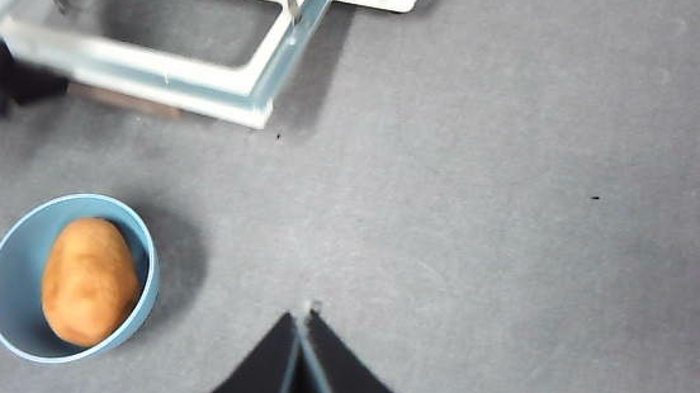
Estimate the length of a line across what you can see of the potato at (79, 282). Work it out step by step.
Real size ≈ 6.5 cm
Edges: (42, 282), (138, 282)
Size in the image = 138 - 42 = 96 px
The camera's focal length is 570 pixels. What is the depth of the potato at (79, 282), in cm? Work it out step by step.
Depth = focal length × real size / size in the image = 570 × 6.5 / 96 = 38.6 cm
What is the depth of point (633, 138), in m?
0.445
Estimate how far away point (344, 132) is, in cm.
47.8
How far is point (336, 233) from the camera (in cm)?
44.5
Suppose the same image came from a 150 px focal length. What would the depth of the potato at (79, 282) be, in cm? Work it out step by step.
Depth = focal length × real size / size in the image = 150 × 6.5 / 96 = 10.2 cm
